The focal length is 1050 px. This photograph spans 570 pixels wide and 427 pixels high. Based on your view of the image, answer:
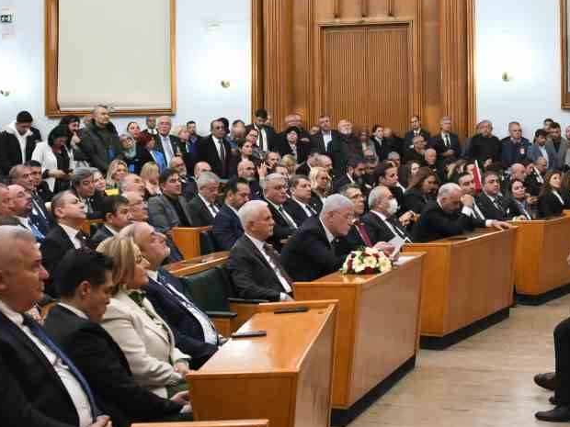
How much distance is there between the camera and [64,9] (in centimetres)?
1509

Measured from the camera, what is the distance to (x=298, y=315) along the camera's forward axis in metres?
4.51

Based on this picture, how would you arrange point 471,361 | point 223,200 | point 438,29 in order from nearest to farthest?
point 471,361 → point 223,200 → point 438,29

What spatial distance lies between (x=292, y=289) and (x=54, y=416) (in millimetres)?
2567

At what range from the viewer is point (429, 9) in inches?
536

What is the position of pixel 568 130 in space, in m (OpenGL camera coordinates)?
(3.53, 1.03, -12.80)

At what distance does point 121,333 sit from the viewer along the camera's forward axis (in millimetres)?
3691

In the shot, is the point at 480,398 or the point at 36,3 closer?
the point at 480,398

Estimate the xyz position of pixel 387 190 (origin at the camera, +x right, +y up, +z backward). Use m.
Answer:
(0.73, 0.16, -7.41)

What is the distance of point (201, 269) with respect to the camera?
5.48 metres

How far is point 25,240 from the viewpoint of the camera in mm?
2946

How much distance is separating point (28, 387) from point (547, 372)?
4.05 m

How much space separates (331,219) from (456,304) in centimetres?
152

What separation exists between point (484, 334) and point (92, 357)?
464cm

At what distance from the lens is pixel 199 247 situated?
309 inches

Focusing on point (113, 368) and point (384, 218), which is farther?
point (384, 218)

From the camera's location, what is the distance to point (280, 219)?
790 cm

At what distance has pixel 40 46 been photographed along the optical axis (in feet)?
49.5

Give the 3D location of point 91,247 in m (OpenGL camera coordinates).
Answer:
(-0.95, -0.16, -5.29)

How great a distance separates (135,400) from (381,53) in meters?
10.9

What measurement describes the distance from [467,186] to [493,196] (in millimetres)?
961

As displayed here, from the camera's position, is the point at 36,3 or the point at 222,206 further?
the point at 36,3

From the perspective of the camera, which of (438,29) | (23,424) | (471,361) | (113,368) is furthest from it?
(438,29)
